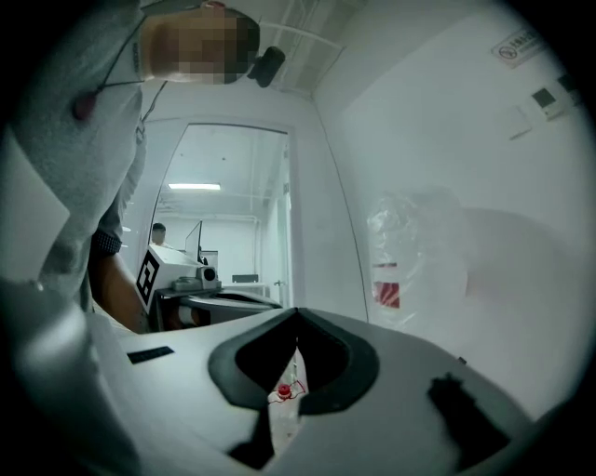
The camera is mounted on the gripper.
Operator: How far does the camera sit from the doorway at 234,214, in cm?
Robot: Around 459 cm.
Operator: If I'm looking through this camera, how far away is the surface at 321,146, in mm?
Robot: The surface at 321,146 sits about 1040 mm away.
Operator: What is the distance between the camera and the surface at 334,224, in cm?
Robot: 89 cm, roughly.
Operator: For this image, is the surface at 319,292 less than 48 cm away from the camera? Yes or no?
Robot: no
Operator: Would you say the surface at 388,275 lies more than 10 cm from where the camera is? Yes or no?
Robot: yes
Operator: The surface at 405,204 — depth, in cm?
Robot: Roughly 27 cm.
